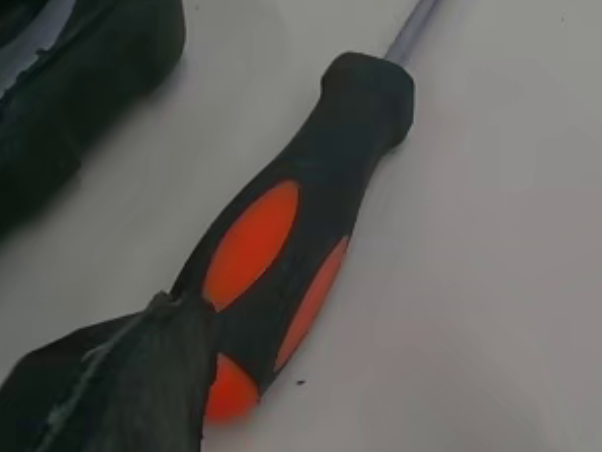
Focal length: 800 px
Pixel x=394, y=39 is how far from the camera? Approx. 0.225 metres.
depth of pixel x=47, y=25 Approx. 0.192 metres.
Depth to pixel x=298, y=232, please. Approx. 0.160 metres.
